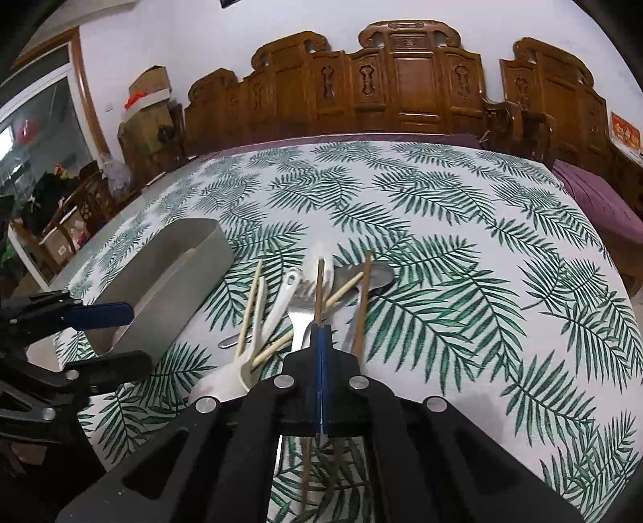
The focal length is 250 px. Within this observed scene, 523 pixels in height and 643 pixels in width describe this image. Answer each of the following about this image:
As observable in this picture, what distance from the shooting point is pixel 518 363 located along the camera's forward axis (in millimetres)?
138

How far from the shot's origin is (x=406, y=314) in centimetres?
19.9

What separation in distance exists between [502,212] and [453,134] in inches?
37.43

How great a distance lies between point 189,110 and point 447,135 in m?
1.902

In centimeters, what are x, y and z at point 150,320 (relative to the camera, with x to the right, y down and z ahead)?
(-16.1, 4.7, 19.2)

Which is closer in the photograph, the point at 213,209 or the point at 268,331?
the point at 268,331

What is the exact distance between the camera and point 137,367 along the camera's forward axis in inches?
3.94

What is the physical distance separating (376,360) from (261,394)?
12.3 cm

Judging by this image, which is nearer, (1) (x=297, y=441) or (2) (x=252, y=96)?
(1) (x=297, y=441)

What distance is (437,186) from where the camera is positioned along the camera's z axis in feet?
1.154

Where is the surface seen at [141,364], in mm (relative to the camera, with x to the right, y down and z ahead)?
(-97, 51, 102)

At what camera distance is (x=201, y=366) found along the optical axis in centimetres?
19.6

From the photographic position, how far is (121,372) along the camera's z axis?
0.092 metres

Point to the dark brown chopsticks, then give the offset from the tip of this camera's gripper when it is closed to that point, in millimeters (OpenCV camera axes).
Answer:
(363, 297), offset (36, -14, 81)

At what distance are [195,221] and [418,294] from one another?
28.5 centimetres

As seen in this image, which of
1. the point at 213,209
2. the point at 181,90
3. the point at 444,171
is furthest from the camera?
the point at 181,90

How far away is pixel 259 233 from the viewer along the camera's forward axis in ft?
1.104

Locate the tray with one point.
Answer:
(160,281)

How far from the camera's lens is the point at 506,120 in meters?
0.472
